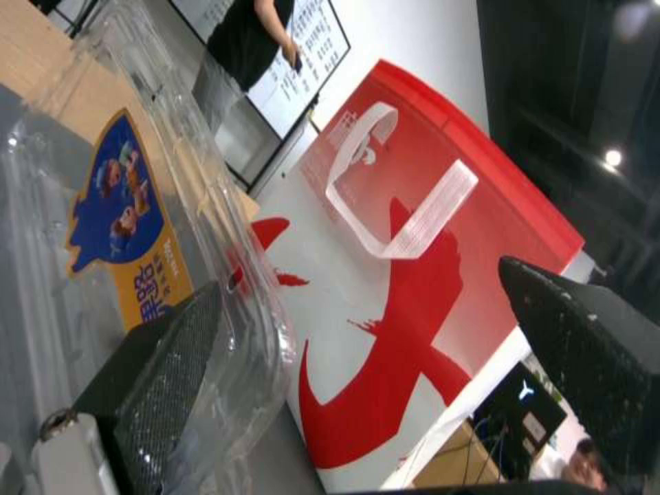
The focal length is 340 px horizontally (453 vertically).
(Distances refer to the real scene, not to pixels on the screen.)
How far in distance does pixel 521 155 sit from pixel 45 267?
5.658 metres

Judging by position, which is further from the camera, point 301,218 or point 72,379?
point 301,218

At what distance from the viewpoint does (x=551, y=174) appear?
15.259ft

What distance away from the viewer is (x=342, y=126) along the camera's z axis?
41.1 centimetres

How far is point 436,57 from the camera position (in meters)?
3.610

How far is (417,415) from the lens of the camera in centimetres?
29.5

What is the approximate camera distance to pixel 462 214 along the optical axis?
11.92 inches

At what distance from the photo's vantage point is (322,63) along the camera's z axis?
9.674 feet

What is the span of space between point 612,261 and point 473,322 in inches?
223.56

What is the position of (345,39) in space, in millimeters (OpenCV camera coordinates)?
(128, -1401, 2940)

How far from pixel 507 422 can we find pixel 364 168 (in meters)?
1.625

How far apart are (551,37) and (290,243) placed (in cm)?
431.1

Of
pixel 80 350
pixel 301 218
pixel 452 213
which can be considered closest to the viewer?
pixel 80 350

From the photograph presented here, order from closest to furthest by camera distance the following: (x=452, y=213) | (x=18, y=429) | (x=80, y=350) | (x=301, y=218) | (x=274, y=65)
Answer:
1. (x=18, y=429)
2. (x=80, y=350)
3. (x=452, y=213)
4. (x=301, y=218)
5. (x=274, y=65)

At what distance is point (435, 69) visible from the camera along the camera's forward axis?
3704 millimetres

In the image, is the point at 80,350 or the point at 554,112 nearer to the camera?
the point at 80,350

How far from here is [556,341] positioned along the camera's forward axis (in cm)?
9.0

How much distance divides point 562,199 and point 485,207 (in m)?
5.427

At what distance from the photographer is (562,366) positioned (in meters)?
0.088

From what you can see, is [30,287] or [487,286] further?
[487,286]

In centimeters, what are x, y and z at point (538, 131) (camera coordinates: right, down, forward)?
(276.6, -120.0, 444.0)

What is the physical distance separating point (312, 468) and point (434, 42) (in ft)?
12.436

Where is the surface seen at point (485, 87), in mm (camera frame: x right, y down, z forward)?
(1986, -1580, 4284)
